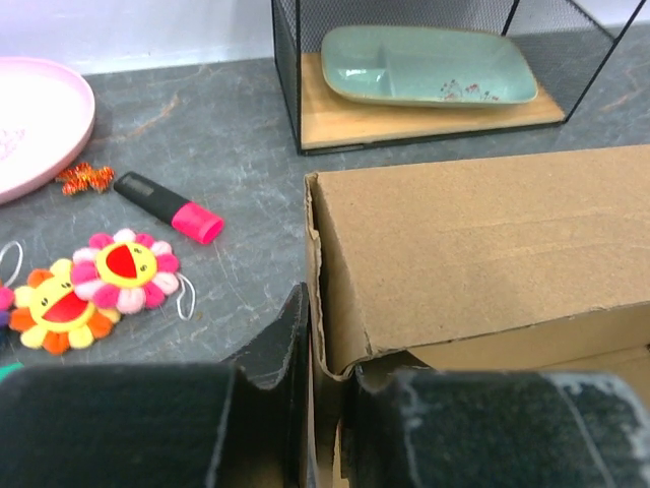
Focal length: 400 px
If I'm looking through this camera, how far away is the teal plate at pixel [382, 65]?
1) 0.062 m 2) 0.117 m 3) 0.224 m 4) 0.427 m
4
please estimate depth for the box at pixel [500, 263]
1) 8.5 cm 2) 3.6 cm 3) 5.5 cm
1
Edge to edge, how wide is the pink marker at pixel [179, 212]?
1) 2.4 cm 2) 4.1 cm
1
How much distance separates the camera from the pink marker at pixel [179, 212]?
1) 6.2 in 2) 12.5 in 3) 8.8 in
2
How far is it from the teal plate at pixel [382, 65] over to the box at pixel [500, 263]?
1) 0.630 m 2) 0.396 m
2
